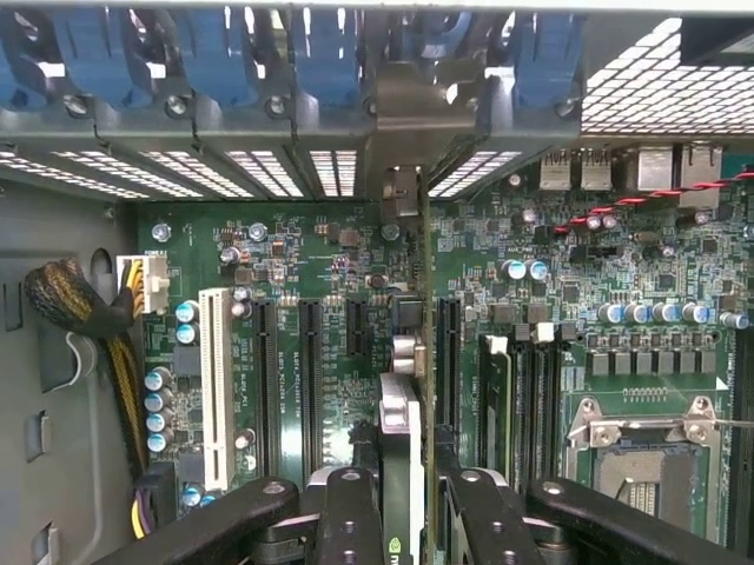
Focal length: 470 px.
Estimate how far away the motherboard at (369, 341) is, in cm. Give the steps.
Physical span ≈ 27.8 cm
Opposite edges: (144, 329), (733, 363)
Span in pixels = √((733 - 144)² + (363 - 329)²) = 590 px
Depth = focal length × physical span / span in pixels = 470 × 27.8 / 590 = 22.1 cm
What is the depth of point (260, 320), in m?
0.201
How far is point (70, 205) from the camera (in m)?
0.167
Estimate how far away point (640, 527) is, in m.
0.082
